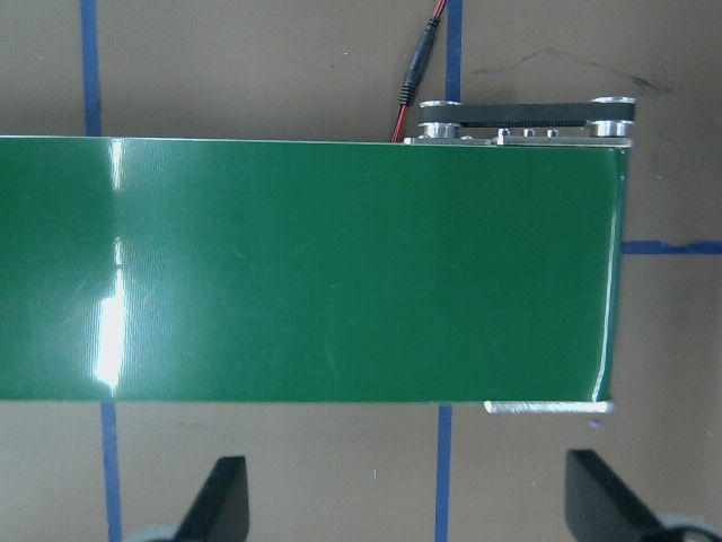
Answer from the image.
The range from the camera to the belt located at (316, 271) is 30.0 cm.
Pixel (96, 105) sits 34.5 cm from the camera.
Seen from the camera, pixel (516, 334) lies at a depth of 31.1 cm.
